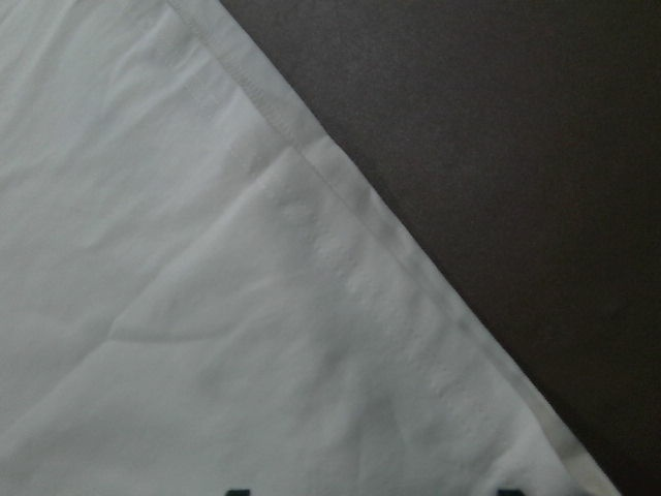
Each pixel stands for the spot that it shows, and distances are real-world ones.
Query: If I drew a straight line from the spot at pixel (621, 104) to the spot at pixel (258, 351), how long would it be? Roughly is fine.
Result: They're about 15 centimetres apart.
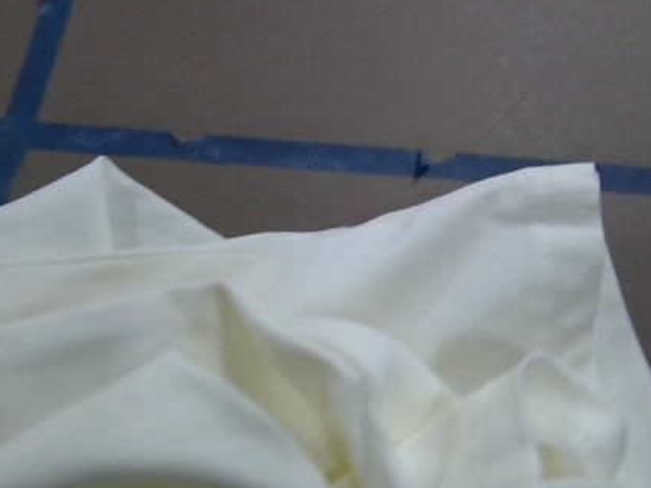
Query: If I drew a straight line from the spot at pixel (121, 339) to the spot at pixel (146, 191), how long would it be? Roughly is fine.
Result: They're about 6 centimetres apart.
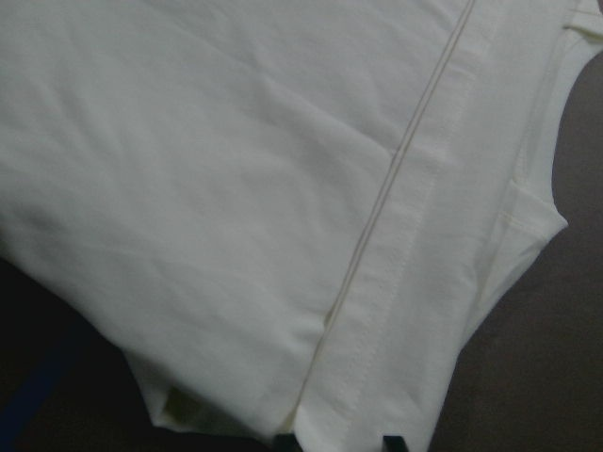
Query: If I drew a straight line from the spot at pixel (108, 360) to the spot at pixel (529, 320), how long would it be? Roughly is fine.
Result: They're about 19 centimetres apart.
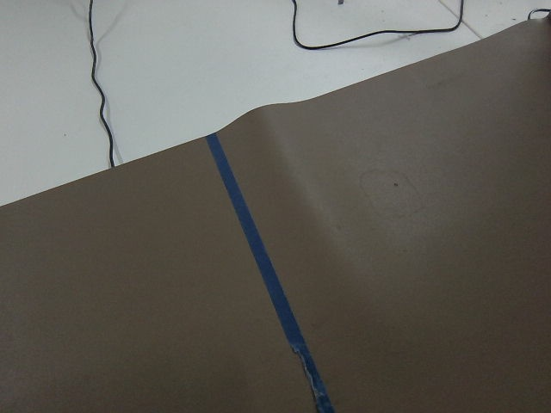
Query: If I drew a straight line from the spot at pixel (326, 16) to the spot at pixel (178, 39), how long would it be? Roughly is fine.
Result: They're about 23 centimetres apart.
